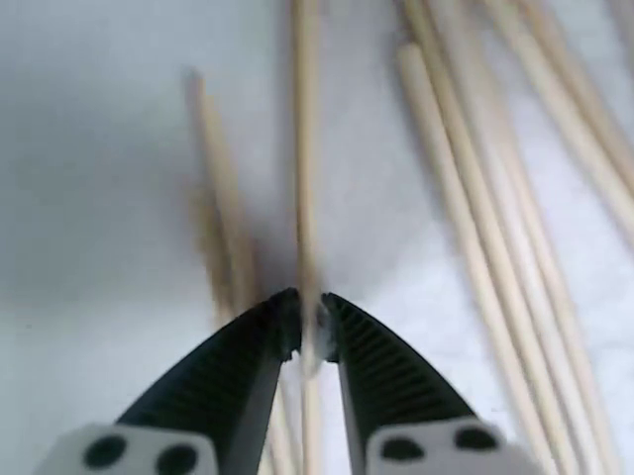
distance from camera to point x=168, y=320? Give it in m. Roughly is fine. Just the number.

0.16

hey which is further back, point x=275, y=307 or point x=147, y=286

point x=147, y=286

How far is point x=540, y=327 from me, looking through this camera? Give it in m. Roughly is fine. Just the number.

0.15

